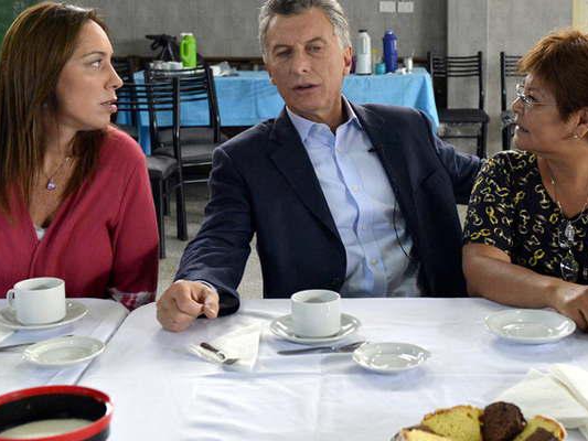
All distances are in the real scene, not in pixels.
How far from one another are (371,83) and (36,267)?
3855 mm

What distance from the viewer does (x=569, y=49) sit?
1701 millimetres

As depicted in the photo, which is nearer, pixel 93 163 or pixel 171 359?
pixel 171 359

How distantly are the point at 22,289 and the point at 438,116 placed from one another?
17.0 ft

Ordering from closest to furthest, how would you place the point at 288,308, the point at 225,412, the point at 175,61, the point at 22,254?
the point at 225,412
the point at 288,308
the point at 22,254
the point at 175,61

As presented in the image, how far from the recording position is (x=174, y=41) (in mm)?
6755

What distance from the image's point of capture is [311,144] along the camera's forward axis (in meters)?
2.08

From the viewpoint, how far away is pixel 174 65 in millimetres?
6046

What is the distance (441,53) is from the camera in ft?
23.2

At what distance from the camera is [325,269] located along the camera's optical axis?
198 cm

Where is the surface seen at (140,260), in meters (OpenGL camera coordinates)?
(-0.36, -0.09, -1.98)

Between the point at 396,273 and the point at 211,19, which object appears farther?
the point at 211,19

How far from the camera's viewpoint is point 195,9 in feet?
23.7

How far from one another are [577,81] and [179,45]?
5591 mm

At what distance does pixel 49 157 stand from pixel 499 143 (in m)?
5.45

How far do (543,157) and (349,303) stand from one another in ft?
1.82

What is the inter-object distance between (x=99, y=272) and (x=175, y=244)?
2.96m

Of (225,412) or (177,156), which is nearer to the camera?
(225,412)

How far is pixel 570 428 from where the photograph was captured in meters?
1.06

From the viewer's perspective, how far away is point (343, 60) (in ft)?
6.79

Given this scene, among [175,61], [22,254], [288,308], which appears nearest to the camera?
[288,308]

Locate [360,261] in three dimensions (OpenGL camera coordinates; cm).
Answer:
(16, -10, -202)

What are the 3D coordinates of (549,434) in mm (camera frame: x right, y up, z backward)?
(270, -227, -890)
